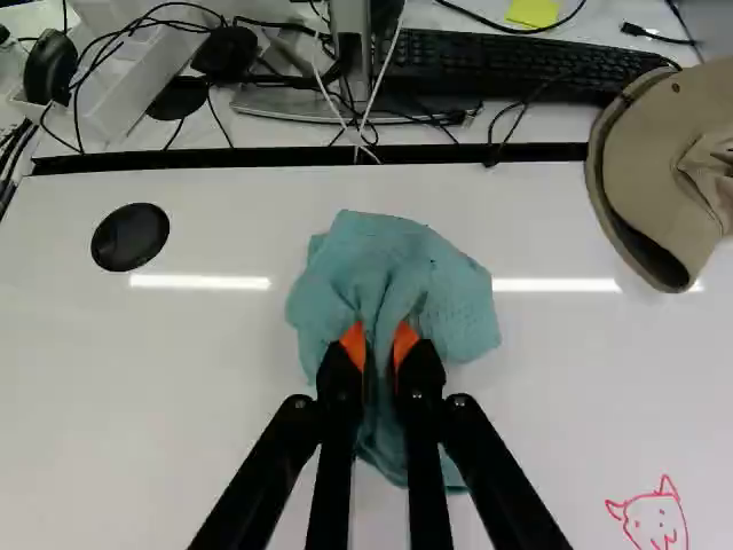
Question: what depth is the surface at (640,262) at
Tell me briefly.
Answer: The camera sees the surface at (640,262) at a depth of 29.5 cm.

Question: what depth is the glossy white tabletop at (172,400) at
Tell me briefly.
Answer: The camera sees the glossy white tabletop at (172,400) at a depth of 25.5 cm.

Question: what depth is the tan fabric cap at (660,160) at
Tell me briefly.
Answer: The camera sees the tan fabric cap at (660,160) at a depth of 32.2 cm.

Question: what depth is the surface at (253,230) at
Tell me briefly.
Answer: The camera sees the surface at (253,230) at a depth of 31.5 cm.

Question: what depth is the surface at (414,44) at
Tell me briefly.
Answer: The camera sees the surface at (414,44) at a depth of 36.4 cm.

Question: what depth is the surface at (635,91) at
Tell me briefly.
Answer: The camera sees the surface at (635,91) at a depth of 33.4 cm.

